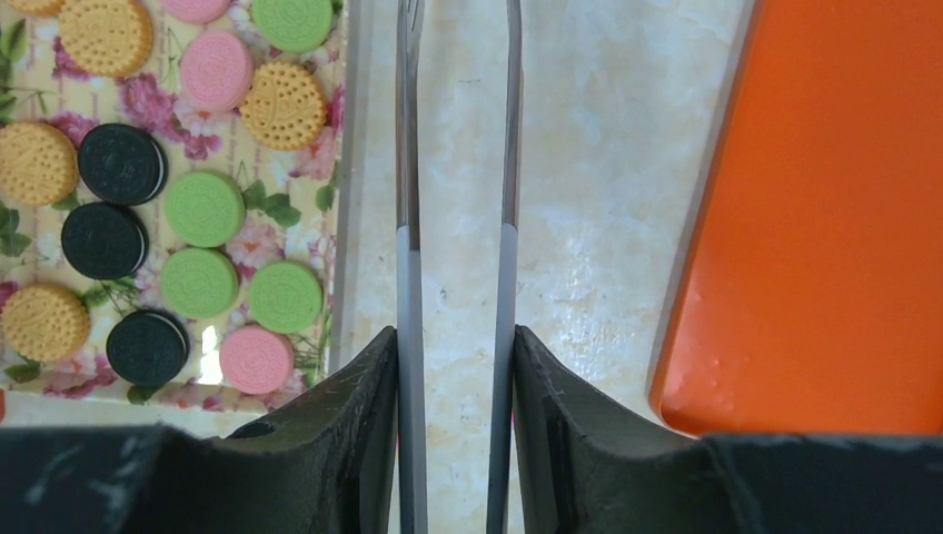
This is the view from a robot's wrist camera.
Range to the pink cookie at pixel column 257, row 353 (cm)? The depth is 29.7 centimetres.
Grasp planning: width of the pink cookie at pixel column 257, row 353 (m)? I'd estimate 0.045 metres.
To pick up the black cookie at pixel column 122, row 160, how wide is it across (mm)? About 48 millimetres.
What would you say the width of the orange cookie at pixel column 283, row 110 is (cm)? I'd estimate 4.4 centimetres.
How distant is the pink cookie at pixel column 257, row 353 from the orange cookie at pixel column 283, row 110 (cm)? That's roughly 14.6 centimetres.
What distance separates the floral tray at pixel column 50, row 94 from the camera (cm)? It's 27.9 centimetres away.
